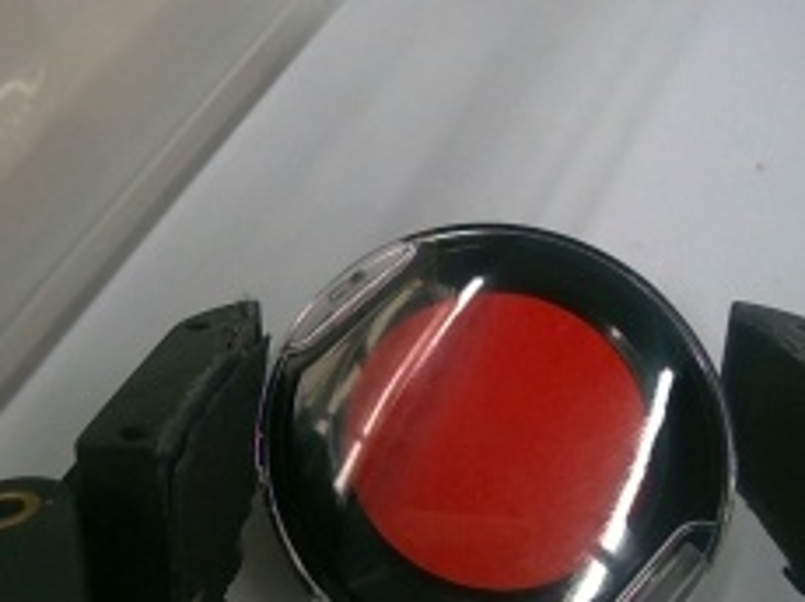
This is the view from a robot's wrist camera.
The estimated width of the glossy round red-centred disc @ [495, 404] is 3.2 cm.
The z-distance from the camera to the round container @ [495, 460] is 8.5 cm.
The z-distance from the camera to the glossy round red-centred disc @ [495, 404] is 8.8 cm.
